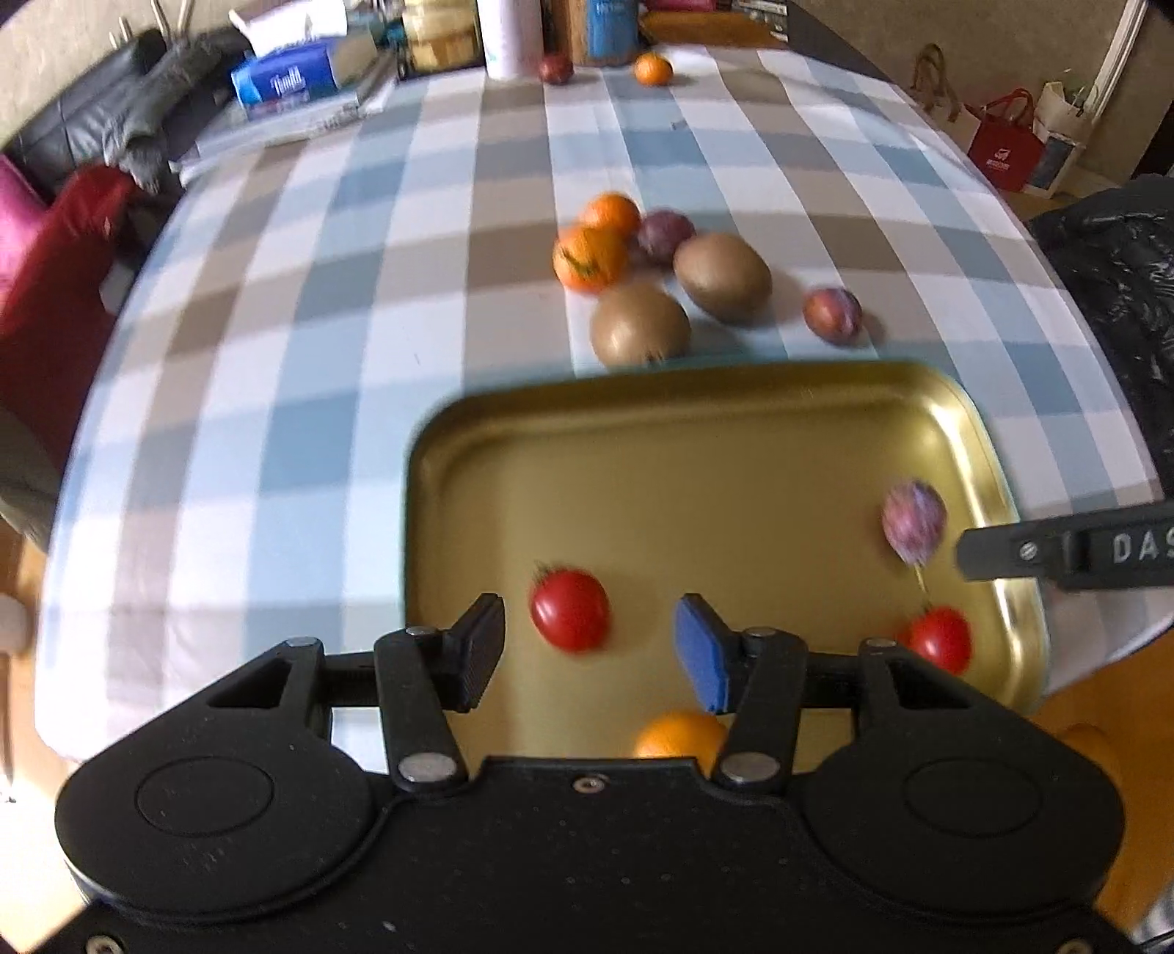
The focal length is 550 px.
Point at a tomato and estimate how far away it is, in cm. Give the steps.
Location: (571, 609)
Endpoints: (570, 567), (570, 653)
Size in the image = 653 - 567 = 86 px
True size: about 3.7 cm
Distance = focal length * true size / size in the image = 550 * 3.7 / 86 = 23.7 cm
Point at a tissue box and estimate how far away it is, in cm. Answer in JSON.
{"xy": [293, 74], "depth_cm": 43.8}
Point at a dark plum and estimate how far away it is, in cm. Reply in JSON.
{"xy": [555, 68], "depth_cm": 43.6}
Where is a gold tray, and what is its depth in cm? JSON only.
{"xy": [704, 410], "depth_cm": 28.6}
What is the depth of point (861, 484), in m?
0.271
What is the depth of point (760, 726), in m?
0.069
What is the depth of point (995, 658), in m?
0.227
